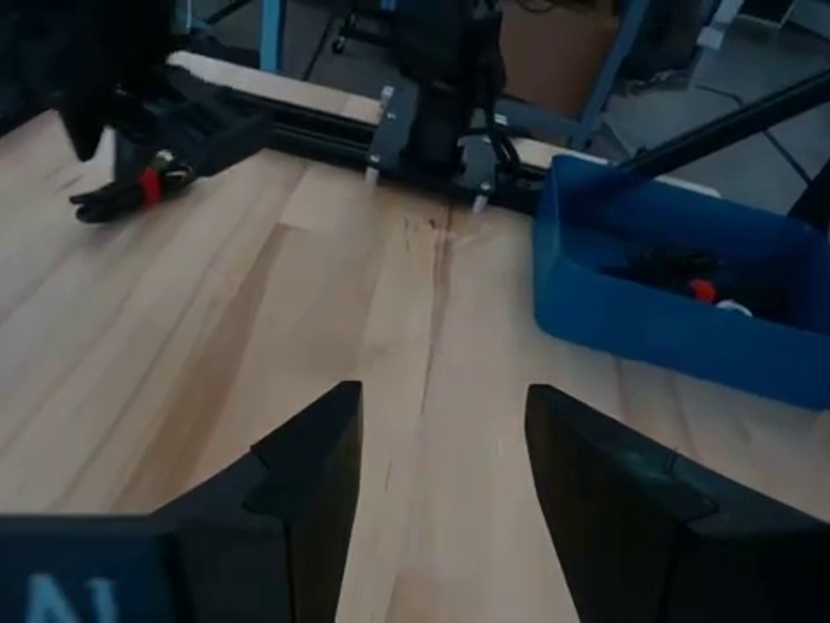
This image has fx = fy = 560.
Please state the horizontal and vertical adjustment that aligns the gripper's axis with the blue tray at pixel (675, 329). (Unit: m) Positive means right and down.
0.183, 0.088

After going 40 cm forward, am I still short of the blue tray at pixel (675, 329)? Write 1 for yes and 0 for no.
0

